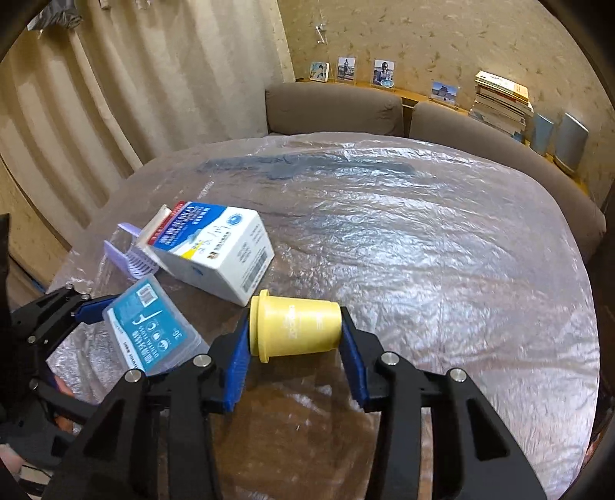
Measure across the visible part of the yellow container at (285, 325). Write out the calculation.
True span ≈ 4.2 cm
Edge pixels: (249, 326), (341, 326)
Apparent span = 341 − 249 = 92 px
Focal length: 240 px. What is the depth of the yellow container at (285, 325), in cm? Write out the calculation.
Depth = focal length × true span / apparent span = 240 × 4.2 / 92 = 11.0 cm
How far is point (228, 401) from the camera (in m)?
0.060
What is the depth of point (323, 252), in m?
0.176
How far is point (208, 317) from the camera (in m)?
0.161
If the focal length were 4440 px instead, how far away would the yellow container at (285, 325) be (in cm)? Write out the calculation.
Depth = focal length × true span / apparent span = 4440 × 4.2 / 92 = 202.7 cm
